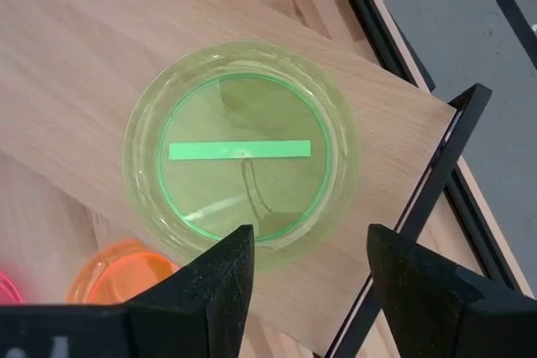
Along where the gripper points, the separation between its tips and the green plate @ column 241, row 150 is 131 millimetres.
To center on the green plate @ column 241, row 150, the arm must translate left.
